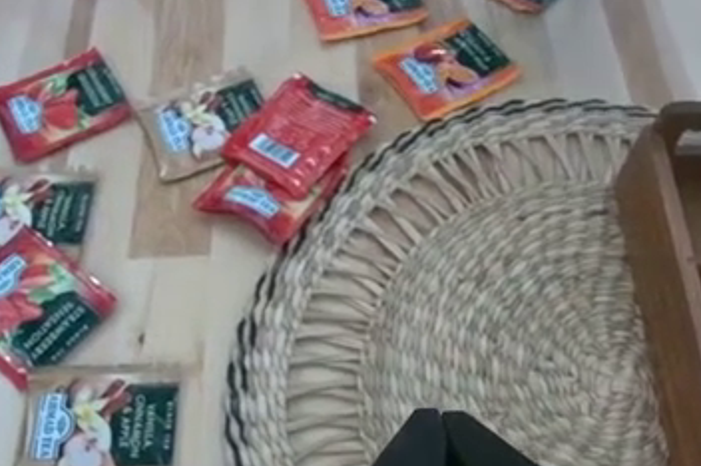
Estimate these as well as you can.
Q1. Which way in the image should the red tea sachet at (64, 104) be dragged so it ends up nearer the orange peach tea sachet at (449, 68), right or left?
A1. right

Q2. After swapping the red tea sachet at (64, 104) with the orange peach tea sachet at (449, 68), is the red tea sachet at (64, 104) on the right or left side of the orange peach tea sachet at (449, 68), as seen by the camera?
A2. right

